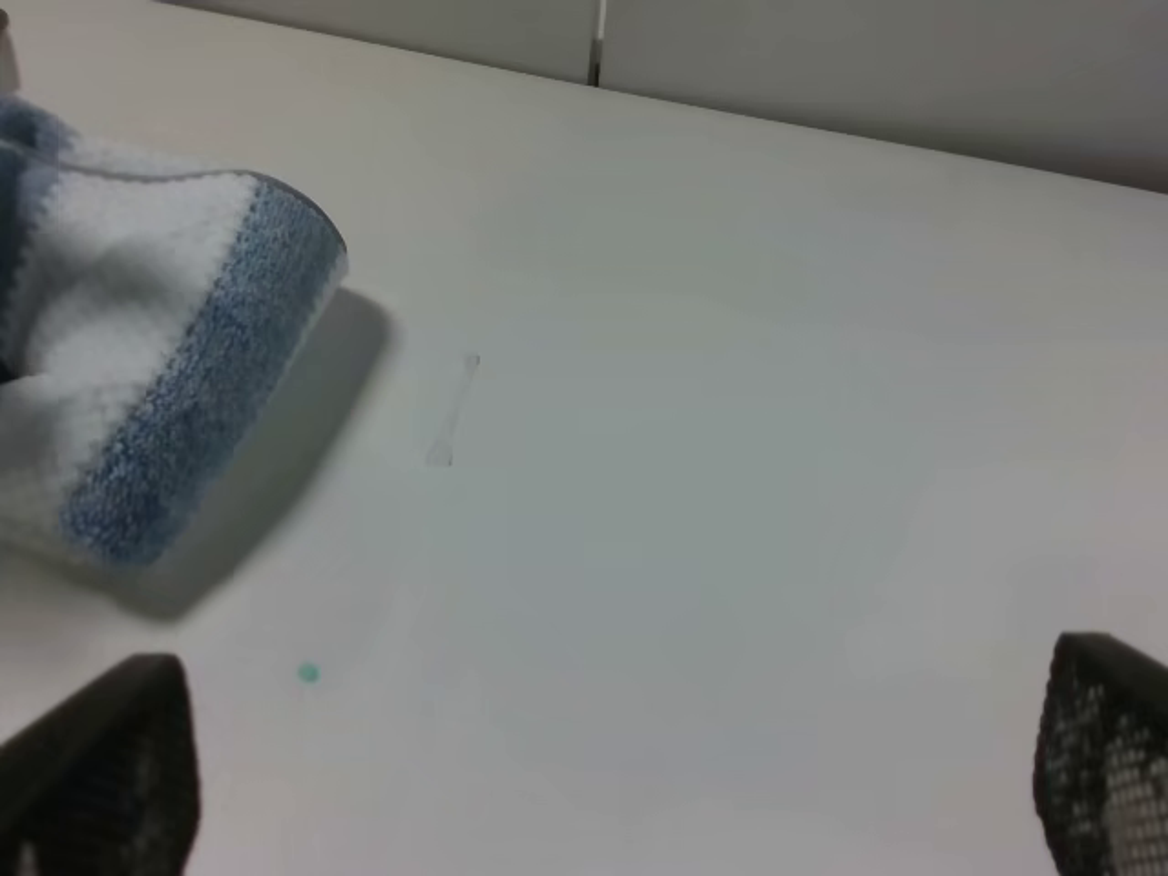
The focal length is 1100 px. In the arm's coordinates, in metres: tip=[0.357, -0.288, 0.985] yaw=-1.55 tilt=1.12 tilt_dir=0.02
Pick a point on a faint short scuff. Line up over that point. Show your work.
Faint short scuff: pixel (451, 409)
Going straight down, the gripper lands: below the picture
Gap right in the picture ≈ -0.059 m
Gap up in the picture ≈ 0.280 m
Picture right, in the arm's axes = (cos(yaw), sin(yaw)) = (cos(-1.55), sin(-1.55)) = (0.021, -1.000)
Picture up, in the arm's axes = (-sin(yaw), cos(yaw)) = (1.000, 0.021)
Move = gap right * picture right + gap up * picture up = -0.059 * (0.021, -1.000) + 0.280 * (1.000, 0.021) = (0.279, 0.065) m
Goal = tip + move = (0.357, -0.288) + (0.279, 0.065) = (0.636, -0.223) m
Length of the move = sqrt(0.279^2 + 0.065^2) = 0.286 m
Lined up before moving (within 0.02 m)? 0.286 >= 0.02, so no
